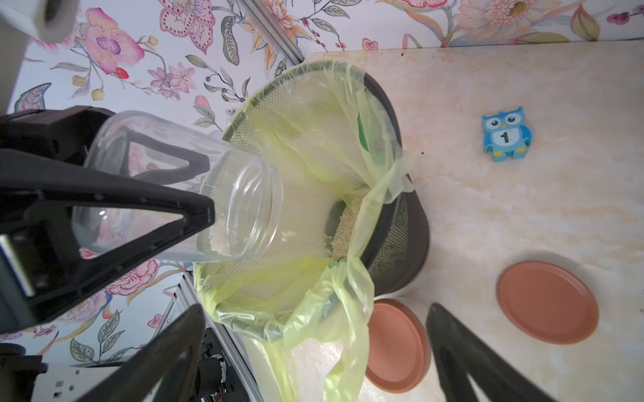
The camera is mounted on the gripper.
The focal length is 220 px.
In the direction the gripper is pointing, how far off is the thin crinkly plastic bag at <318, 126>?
About 21.3 centimeters along the axis.
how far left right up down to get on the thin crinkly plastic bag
0.3 centimeters to the right and 3.4 centimeters up should do it.
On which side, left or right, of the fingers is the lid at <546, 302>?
That's right.
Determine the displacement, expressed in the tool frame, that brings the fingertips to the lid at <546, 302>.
The TCP reaches the lid at <546, 302> after a tool-frame translation of 26.0 centimeters to the right, 12.9 centimeters down and 11.5 centimeters forward.
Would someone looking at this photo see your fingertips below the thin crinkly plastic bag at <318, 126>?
Yes.
